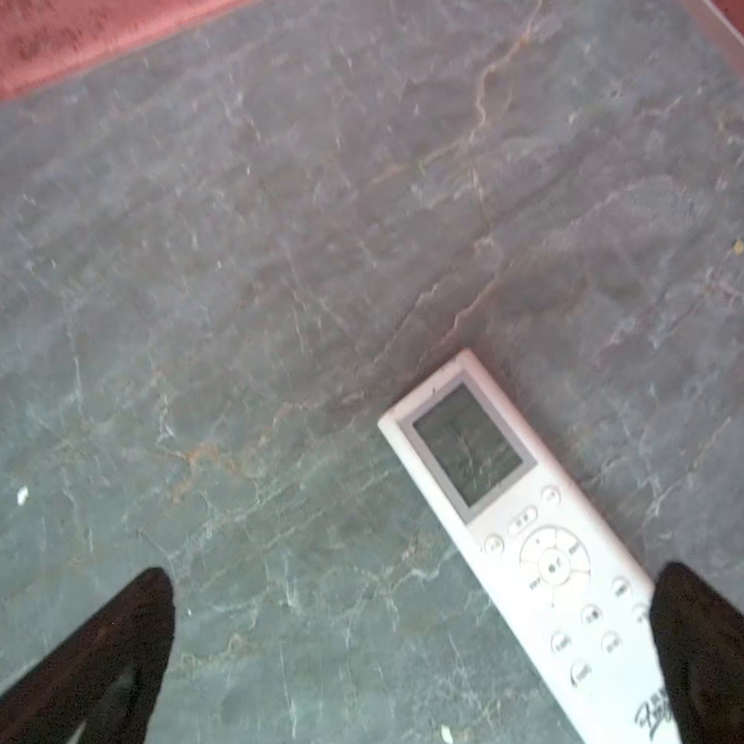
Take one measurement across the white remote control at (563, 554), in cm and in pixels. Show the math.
Physical size ≈ 5.4 cm
Opposite edges: (493, 601), (607, 527)
Apparent size = sqrt((607 - 493)^2 + (601 - 527)^2) = 136 px
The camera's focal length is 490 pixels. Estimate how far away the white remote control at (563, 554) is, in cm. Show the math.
Distance = focal length * physical size / apparent size = 490 * 5.4 / 136 = 19.5 cm
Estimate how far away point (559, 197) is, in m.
0.273
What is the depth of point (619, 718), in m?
0.180
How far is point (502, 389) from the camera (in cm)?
24.2
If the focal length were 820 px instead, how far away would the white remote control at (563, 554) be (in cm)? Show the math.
Distance = focal length * physical size / apparent size = 820 * 5.4 / 136 = 32.6 cm
